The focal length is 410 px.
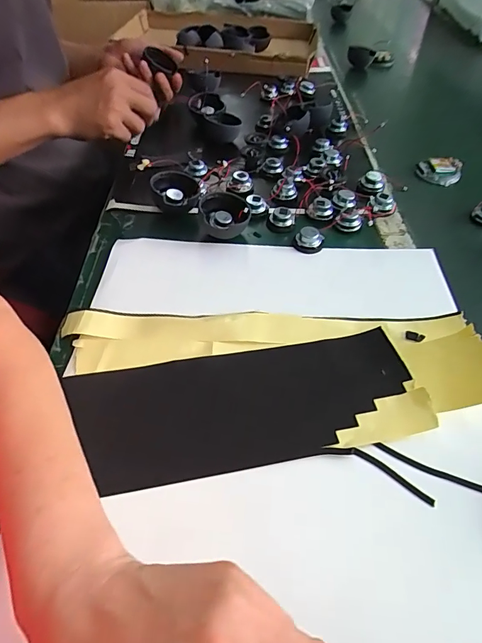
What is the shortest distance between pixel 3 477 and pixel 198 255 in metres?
0.32

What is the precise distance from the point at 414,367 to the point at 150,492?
24.4 centimetres

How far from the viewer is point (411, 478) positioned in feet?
1.01

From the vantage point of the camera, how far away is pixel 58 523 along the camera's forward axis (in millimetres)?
210

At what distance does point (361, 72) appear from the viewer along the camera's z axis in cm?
101.3

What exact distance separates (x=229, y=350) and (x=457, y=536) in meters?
0.23

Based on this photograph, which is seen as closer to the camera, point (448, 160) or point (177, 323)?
point (177, 323)

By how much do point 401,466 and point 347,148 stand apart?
505mm

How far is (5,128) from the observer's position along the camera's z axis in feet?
1.65

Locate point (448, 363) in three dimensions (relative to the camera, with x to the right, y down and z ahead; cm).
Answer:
(18.1, 3.6, 36.1)

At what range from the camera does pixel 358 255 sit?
49.3 centimetres

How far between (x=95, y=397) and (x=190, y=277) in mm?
186

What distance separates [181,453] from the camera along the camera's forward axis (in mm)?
320

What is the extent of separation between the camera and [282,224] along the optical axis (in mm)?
515

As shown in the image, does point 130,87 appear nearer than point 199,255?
No

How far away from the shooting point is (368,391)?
13.85 inches

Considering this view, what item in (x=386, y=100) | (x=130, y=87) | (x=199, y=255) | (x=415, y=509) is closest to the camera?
(x=415, y=509)

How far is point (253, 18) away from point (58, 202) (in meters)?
0.72

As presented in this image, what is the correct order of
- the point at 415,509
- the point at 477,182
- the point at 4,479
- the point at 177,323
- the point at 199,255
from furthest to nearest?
the point at 477,182, the point at 199,255, the point at 177,323, the point at 415,509, the point at 4,479

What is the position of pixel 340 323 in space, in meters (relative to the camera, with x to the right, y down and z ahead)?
(0.099, 0.002, 0.409)

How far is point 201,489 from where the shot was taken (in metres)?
0.31

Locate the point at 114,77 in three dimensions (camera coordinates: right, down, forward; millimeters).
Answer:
(-166, -321, 545)

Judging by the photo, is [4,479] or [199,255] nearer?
[4,479]
